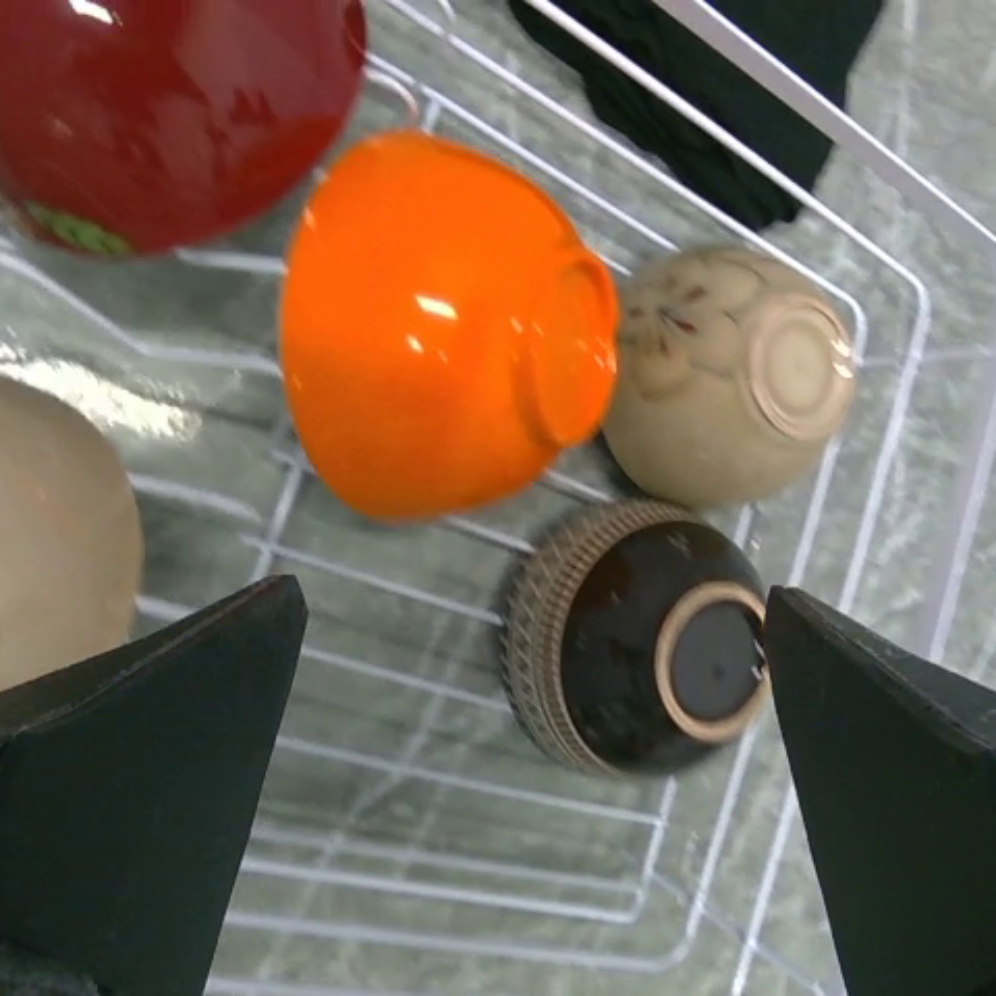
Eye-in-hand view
Operator check: the dish rack near <426, 860> left or right of TCP? Reply in plain English.
=> Looks like left.
Which side of the fingers is the dark red bowl near <125, 125> on, and how far over? Reply in plain English.
=> 4 inches to the left or so.
How far in the gripper's pointing direction does the dark red bowl near <125, 125> lie beyond the fingertips? Reply in plain English.
=> Roughly 4 inches.
